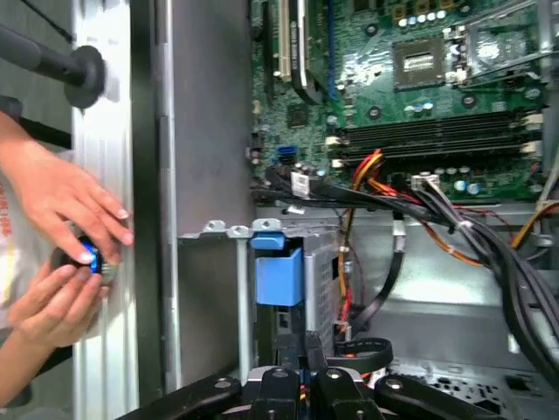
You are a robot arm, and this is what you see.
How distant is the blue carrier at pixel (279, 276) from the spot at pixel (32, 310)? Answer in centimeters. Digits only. 35.6
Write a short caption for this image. Robot gripper over an open computer case
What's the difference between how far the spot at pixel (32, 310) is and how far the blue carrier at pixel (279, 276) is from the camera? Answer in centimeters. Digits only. 20.3
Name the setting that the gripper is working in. Inside an open metal computer case
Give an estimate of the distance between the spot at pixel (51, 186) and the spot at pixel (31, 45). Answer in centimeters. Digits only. 16.3
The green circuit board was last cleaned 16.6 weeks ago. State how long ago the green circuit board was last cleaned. The green circuit board was last cleaned 16.6 weeks ago.
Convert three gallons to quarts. 12 quarts
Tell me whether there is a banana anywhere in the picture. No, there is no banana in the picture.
